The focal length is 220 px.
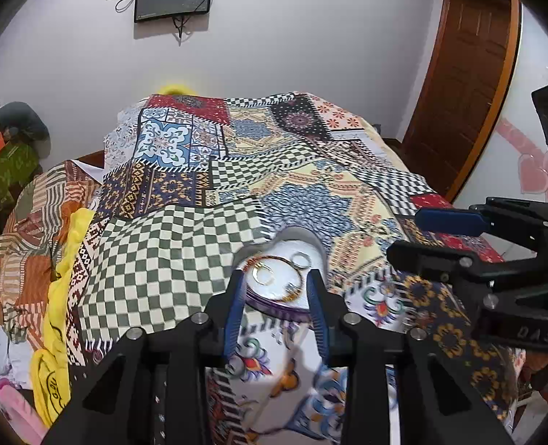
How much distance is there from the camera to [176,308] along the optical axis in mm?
194

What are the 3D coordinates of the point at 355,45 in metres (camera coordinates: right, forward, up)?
(0.569, 1.124, 1.250)

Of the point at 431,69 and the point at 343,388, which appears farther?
the point at 431,69

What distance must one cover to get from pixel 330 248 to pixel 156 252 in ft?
0.68

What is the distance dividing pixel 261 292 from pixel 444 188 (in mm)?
1996

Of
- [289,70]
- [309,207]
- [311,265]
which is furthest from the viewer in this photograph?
[289,70]

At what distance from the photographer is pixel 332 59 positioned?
118.6 centimetres

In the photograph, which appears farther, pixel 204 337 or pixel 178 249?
pixel 178 249

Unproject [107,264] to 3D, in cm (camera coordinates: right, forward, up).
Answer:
(-19.9, 21.0, -5.1)

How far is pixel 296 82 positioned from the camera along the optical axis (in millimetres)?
1265

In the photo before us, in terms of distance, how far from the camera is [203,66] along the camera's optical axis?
98.7 cm

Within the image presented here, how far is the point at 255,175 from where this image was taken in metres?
0.40

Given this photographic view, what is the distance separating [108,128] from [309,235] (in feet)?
4.60

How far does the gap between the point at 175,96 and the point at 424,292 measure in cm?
72.9

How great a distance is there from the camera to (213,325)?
0.08 metres

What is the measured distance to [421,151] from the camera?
169.5 cm

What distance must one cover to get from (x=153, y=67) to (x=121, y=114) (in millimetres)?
731

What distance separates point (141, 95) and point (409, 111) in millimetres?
2247

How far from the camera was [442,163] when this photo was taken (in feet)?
4.86

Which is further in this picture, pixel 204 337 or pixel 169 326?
pixel 169 326

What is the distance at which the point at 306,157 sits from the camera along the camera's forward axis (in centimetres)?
39.5

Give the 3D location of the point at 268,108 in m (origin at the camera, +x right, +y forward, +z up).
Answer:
(-0.018, 0.671, 0.377)

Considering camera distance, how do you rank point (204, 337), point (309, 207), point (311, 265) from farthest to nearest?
point (309, 207) > point (311, 265) > point (204, 337)
